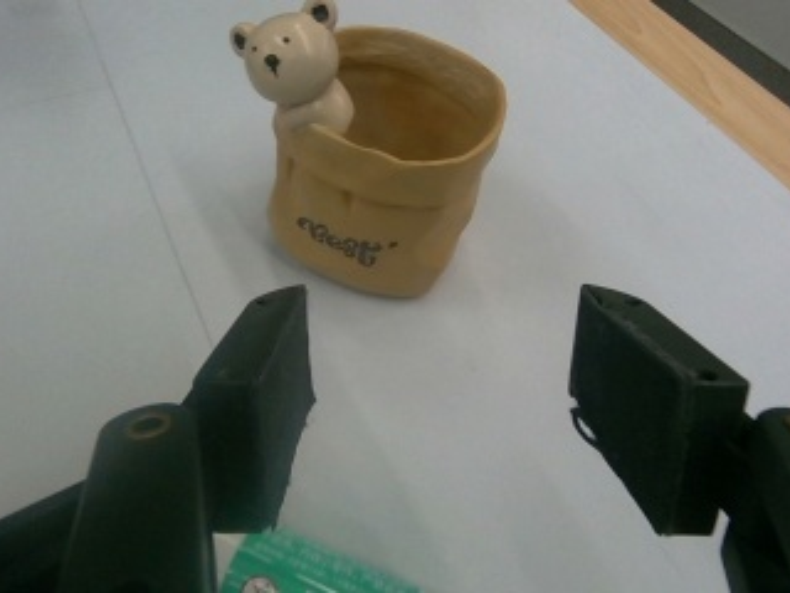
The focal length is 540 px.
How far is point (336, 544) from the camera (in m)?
0.173
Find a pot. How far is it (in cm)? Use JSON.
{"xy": [391, 159], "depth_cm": 16.3}
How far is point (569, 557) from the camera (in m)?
0.176
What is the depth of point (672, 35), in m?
0.389
